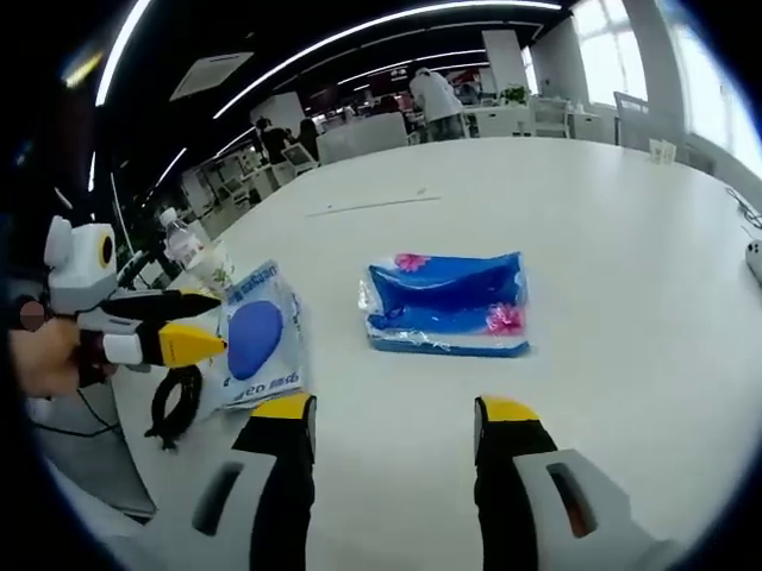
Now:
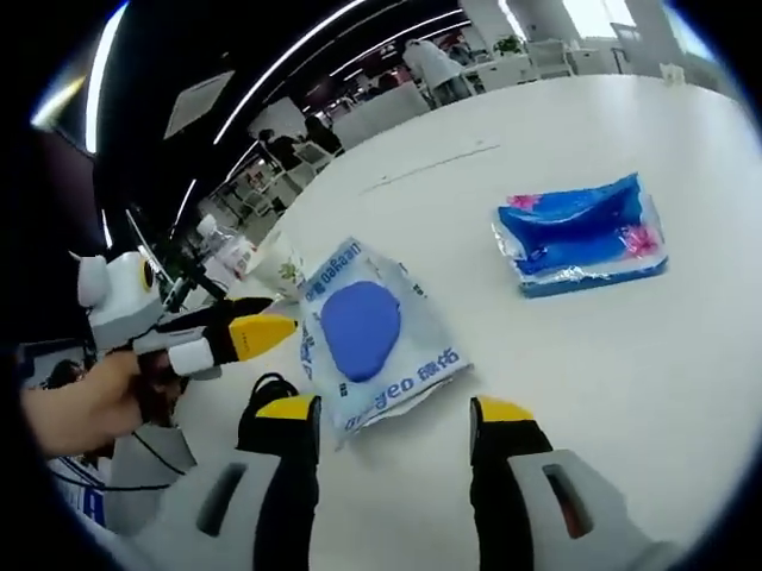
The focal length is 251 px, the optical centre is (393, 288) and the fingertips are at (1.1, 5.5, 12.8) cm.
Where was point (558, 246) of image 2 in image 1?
[419, 310]
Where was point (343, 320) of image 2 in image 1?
[244, 328]
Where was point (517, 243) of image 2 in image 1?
[378, 299]
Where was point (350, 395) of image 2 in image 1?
[229, 387]
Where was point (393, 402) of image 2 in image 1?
[246, 398]
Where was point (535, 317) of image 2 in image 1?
[373, 365]
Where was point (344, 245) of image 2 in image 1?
[265, 265]
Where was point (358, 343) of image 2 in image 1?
[247, 349]
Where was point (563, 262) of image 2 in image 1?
[416, 325]
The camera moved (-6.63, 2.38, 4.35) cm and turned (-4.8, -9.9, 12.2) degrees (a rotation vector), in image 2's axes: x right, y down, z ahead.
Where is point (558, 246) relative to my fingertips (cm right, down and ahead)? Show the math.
In image 1: (419, 310)
Lens distortion: too large to triangulate
Depth by eye ~ 15.7 cm
Right of the camera ~ 12.5 cm
Down from the camera ~ -3.2 cm
Offset = (right, down, depth) - fingertips = (12.5, -3.2, 15.7) - (1.1, 5.5, 12.8) = (11.4, -8.7, 2.9) cm
Between the fingers? no
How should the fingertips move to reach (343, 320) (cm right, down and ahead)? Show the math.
In image 1: (244, 328)
Lens distortion: too large to triangulate
Depth by eye ~ 22.9 cm
Right of the camera = (x - centre x) * depth / focal length = (343 - 393) * 22.9 / 251 = -4.6 cm
Down from the camera = (y - centre y) * depth / focal length = (320 - 288) * 22.9 / 251 = 2.9 cm
Offset = (right, down, depth) - fingertips = (-4.6, 2.9, 22.9) - (1.1, 5.5, 12.8) = (-5.7, -2.6, 10.1) cm
Between the fingers? no
